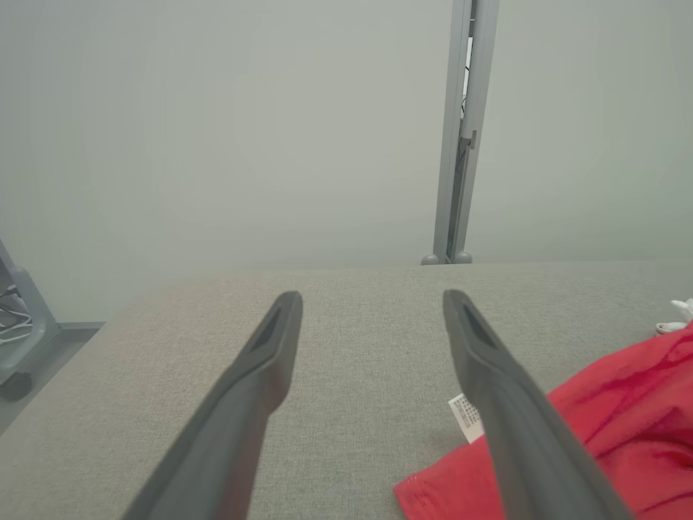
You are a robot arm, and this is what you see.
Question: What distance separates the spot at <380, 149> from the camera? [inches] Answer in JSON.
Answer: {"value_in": 27.1}

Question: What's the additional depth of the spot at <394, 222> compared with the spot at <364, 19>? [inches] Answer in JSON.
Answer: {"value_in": 6.7}

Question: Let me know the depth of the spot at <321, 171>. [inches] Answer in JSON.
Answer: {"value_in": 28.2}

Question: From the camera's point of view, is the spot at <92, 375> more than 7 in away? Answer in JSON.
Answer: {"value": true}

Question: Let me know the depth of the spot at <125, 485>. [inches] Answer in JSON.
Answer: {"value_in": 9.7}

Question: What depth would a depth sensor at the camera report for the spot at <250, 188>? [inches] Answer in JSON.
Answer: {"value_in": 29.2}

